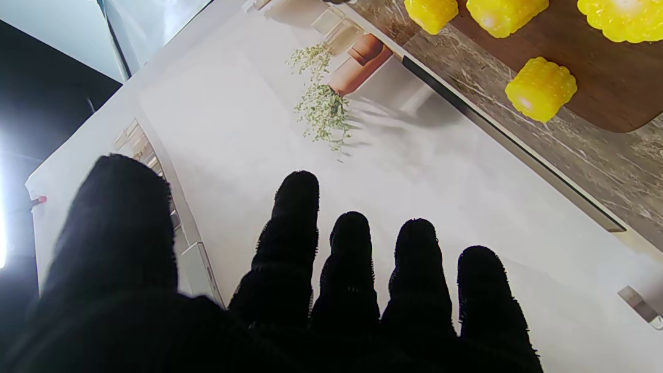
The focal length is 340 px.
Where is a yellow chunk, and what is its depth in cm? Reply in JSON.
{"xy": [540, 88], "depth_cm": 26.8}
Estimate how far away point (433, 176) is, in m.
0.647
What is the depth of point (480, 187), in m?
0.603
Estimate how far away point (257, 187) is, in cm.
82.7
